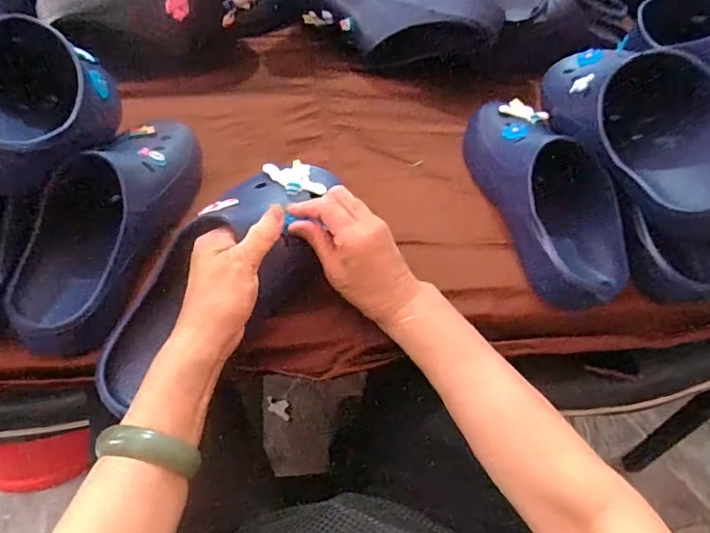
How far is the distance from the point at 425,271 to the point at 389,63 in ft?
1.20

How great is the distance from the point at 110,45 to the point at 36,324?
16.39 inches

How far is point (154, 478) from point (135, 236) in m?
0.21

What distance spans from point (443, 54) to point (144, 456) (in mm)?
646

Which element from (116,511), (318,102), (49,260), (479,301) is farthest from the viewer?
(318,102)

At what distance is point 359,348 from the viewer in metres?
0.47

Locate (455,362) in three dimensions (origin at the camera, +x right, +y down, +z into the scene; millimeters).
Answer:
(76, 75, 396)

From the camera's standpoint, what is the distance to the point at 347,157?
0.59 meters

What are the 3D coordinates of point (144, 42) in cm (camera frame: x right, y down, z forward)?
(-27.4, -28.7, 67.3)

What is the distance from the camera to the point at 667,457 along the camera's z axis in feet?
3.63

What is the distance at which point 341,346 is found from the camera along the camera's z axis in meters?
0.46

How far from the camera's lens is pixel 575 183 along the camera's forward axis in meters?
0.55

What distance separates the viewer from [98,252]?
441mm

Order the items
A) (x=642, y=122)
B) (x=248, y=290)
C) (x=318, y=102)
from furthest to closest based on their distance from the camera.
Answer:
(x=318, y=102) > (x=642, y=122) > (x=248, y=290)

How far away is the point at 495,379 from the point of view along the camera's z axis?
1.255ft

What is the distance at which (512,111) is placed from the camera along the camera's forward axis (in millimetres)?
615

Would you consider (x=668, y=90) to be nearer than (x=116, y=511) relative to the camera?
No

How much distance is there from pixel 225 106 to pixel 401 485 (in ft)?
1.53

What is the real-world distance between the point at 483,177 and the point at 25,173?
0.44 m

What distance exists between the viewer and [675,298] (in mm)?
520

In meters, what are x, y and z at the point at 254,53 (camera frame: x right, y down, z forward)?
(-0.143, -0.297, 0.738)

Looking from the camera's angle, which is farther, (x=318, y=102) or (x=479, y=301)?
(x=318, y=102)
